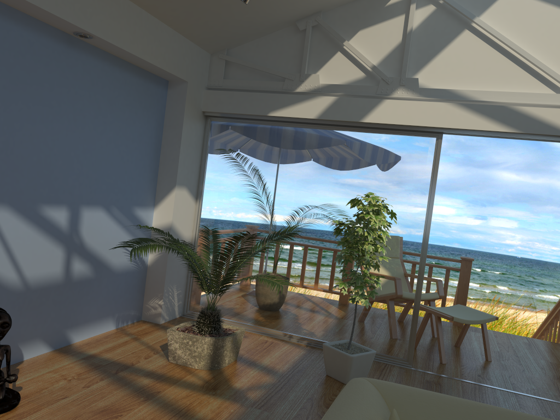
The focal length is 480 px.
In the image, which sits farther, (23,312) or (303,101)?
(303,101)

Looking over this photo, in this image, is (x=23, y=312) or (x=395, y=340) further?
(x=395, y=340)

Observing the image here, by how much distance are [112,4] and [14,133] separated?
3.63ft

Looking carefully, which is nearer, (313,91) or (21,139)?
(21,139)

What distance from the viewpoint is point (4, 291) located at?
3023 mm

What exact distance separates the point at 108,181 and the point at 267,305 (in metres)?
1.81

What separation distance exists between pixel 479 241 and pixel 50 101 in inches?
352

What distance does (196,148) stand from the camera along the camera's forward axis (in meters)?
4.61

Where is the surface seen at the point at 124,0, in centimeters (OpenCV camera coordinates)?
(-109, -148, 342)

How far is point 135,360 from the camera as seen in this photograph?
11.4 ft

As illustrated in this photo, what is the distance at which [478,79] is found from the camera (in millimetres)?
3904

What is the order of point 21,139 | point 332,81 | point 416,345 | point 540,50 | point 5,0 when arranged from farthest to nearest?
point 416,345 → point 332,81 → point 540,50 → point 21,139 → point 5,0

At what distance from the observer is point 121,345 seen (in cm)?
375

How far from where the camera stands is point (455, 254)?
10.1m

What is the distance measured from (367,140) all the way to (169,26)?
74.8 inches

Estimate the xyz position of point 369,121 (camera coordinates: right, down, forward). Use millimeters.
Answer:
(754, -750, 4091)

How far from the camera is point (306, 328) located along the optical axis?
4.39m

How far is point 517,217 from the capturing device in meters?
9.74

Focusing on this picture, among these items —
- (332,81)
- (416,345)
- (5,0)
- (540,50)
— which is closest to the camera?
(5,0)

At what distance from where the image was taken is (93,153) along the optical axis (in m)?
3.60

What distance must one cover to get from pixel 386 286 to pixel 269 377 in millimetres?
1319

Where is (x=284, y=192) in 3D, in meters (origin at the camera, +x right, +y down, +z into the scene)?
(0.04, -0.16, 4.47)

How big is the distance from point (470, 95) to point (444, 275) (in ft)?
22.9
